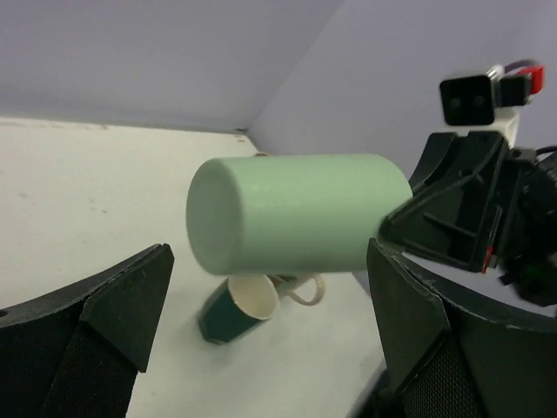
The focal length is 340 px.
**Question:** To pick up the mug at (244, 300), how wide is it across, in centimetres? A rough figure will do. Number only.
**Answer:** 8

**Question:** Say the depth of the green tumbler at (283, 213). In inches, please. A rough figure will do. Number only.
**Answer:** 8

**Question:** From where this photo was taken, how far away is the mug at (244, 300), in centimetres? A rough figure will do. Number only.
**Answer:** 46

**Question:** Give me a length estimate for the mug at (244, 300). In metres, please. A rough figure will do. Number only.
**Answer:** 0.13

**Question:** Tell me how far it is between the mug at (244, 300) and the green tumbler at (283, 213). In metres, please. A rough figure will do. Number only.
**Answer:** 0.30

